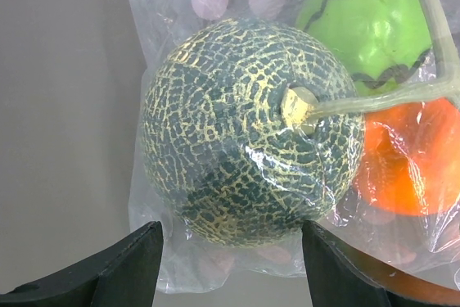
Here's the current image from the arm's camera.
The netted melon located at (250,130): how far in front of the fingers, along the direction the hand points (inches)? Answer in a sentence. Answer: The axial distance from the jaws to the netted melon located at (250,130) is 0.7 in.
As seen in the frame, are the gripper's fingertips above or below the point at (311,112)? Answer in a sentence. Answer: In the frame, the gripper's fingertips are below the point at (311,112).
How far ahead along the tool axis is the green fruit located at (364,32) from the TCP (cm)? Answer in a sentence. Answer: The approach depth from the fingertips to the green fruit located at (364,32) is about 9.8 cm.
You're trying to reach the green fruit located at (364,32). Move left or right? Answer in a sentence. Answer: In the photo, the green fruit located at (364,32) is found to the right of the gripper.
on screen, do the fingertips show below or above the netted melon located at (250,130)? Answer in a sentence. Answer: In the photo, the fingertips are below the netted melon located at (250,130).
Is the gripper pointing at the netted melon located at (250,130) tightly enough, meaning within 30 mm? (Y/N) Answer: N
